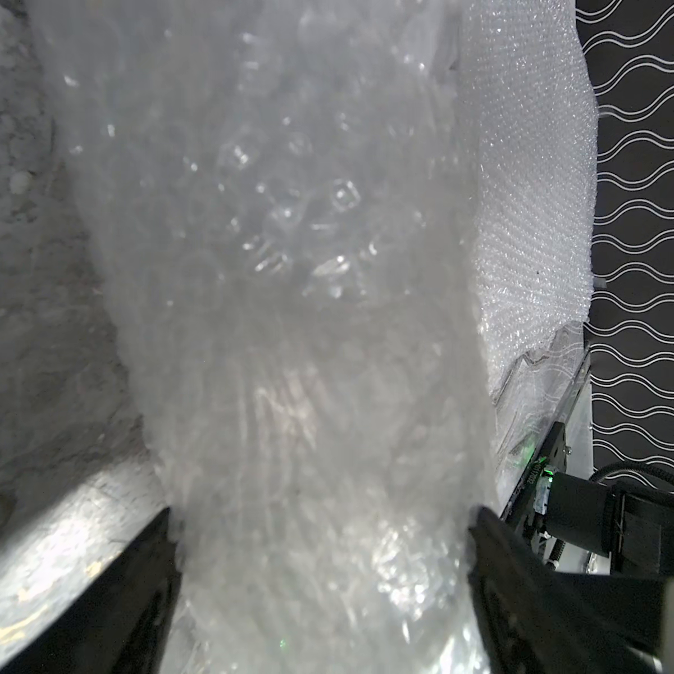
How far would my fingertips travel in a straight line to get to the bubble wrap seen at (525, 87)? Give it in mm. Looks like 340 millimeters.
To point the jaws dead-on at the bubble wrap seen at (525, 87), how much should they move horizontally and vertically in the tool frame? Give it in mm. It's 156 millimeters right and 108 millimeters up.
